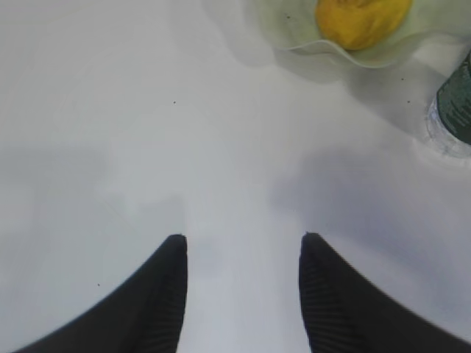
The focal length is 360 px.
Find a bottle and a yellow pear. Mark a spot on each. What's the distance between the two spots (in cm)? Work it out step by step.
Bottle: at (449, 118), depth ≈ 24.7 cm
Yellow pear: at (357, 25), depth ≈ 27.8 cm
Gap across the image ≈ 9.1 cm
Depth gap = 27.8 − 24.7 = 3.1 cm
Distance = √(gap across the image² + depth gap²) = √(9.1² + 3.1²) = 9.6 cm
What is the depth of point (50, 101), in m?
0.34
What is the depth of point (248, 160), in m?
0.30
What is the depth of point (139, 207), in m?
0.29
